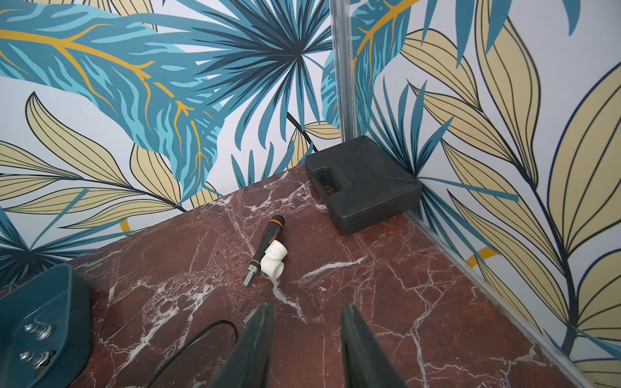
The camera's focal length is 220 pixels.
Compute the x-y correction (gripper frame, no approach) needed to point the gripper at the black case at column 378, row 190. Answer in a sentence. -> The alignment correction needed for the black case at column 378, row 190 in the gripper's frame is 14.9 cm to the right and 11.1 cm down.
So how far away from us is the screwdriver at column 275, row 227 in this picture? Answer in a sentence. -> The screwdriver sits about 47.6 cm away.
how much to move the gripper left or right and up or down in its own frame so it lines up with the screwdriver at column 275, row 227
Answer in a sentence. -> You'd move 6.7 cm to the left and 19.0 cm down.
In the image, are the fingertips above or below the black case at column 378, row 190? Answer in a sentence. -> In the image, the fingertips are below the black case at column 378, row 190.
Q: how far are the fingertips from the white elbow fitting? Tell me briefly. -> About 33.3 cm from the white elbow fitting.
